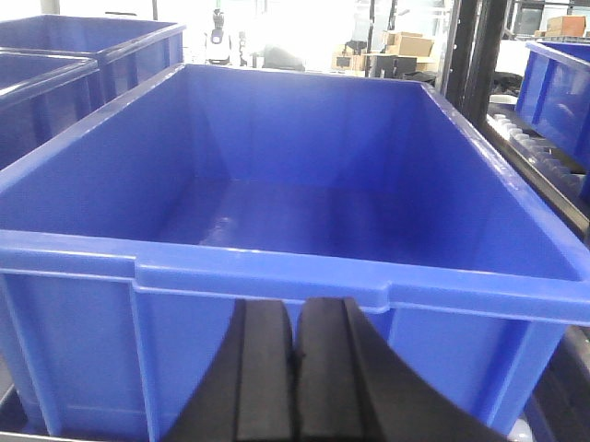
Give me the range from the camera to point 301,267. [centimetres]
23.4 cm

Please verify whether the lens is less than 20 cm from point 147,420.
no

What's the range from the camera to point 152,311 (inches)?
10.0 in

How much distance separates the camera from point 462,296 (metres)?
0.224 m

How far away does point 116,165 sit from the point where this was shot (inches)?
16.8 in

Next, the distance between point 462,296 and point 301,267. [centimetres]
8.0 cm

